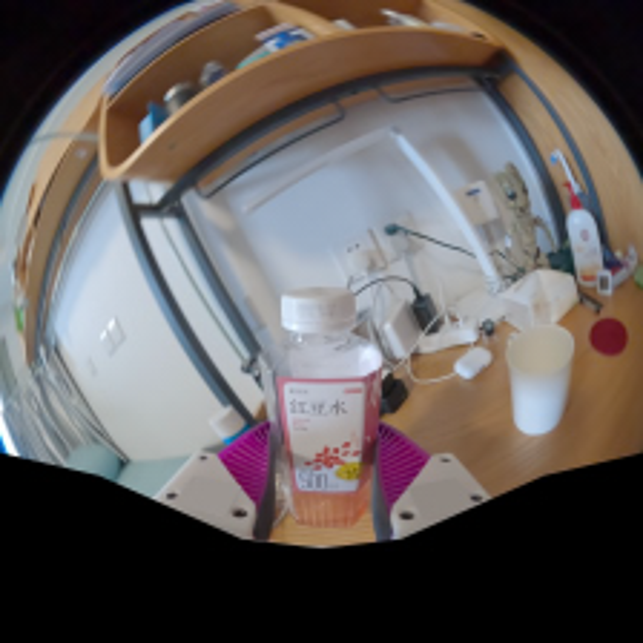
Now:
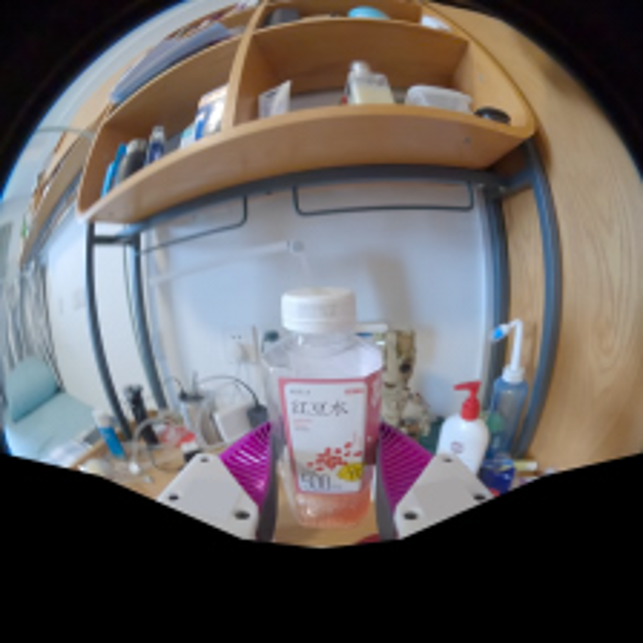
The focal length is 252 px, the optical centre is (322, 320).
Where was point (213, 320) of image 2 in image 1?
[318, 243]
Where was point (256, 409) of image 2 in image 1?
[418, 299]
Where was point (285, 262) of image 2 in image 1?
[373, 159]
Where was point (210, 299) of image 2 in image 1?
[306, 224]
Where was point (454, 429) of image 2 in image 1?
[576, 221]
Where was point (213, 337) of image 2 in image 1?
[324, 262]
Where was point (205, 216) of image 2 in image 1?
[263, 151]
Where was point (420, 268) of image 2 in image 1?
[475, 139]
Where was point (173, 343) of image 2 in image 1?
[271, 298]
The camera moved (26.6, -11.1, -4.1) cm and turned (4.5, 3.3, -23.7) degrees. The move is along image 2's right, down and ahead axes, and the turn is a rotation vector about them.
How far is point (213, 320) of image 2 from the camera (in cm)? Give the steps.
Match in image 1: (318, 243)
Lens distortion: too large to triangulate
Depth by eye ≈ 53.8 cm
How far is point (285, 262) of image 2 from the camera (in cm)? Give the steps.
Match in image 1: (373, 159)
Lens distortion: too large to triangulate
Depth by eye ≈ 49.3 cm
